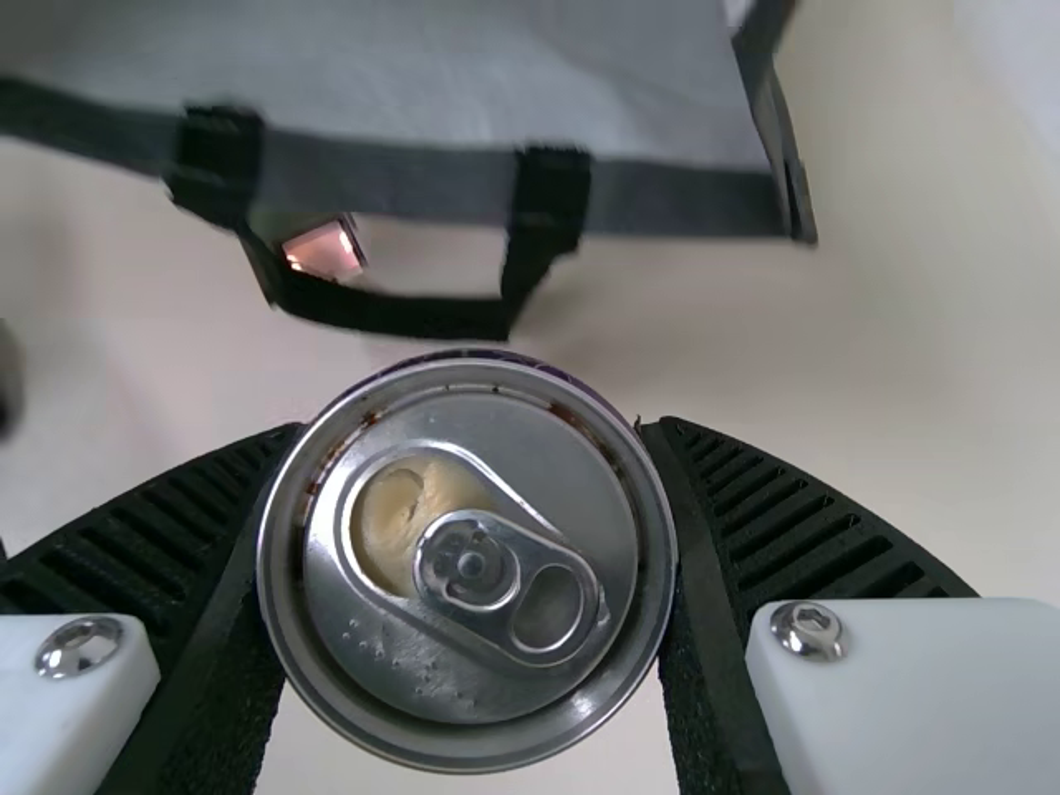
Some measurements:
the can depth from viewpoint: 8.5 cm
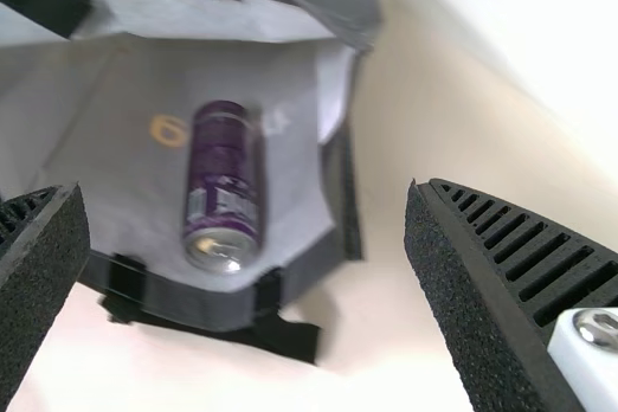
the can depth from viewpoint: 33.8 cm
